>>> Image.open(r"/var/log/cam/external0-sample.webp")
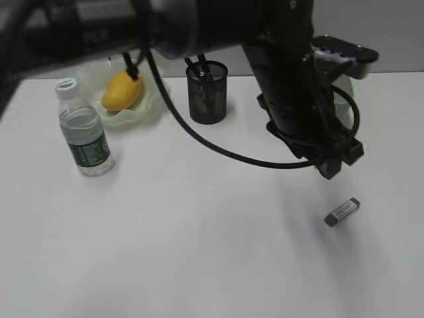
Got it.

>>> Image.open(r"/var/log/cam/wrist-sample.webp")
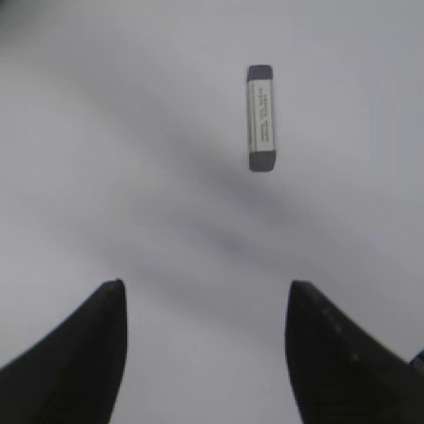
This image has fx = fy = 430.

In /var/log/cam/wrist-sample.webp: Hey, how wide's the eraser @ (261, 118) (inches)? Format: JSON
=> {"value_in": 0.6}
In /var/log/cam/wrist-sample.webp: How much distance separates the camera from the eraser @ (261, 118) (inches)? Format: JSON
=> {"value_in": 10.7}
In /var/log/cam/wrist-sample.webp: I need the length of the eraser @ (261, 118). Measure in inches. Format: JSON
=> {"value_in": 2.7}
